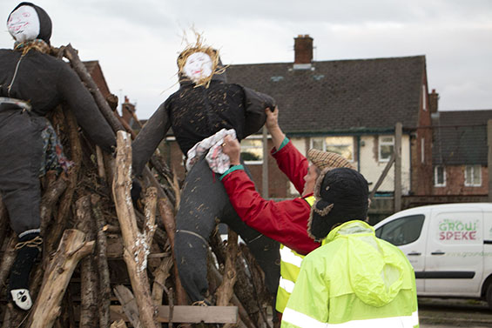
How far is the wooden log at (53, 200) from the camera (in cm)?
404.3
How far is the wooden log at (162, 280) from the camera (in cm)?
393.8
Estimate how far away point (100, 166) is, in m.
4.434
